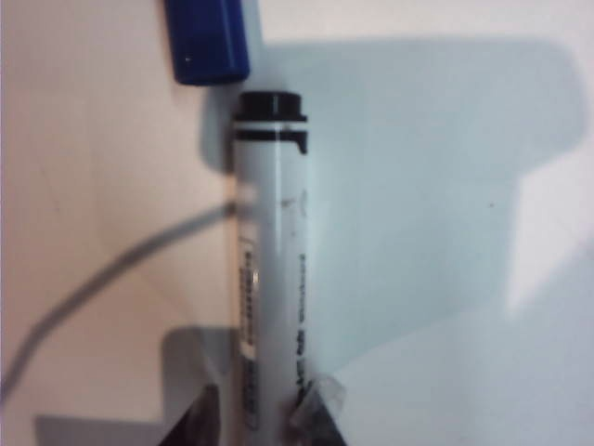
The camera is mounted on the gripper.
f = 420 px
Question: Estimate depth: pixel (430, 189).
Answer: 0.096 m.

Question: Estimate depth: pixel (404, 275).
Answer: 0.101 m.

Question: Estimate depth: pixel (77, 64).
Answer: 0.097 m.

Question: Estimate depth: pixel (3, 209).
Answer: 0.107 m.

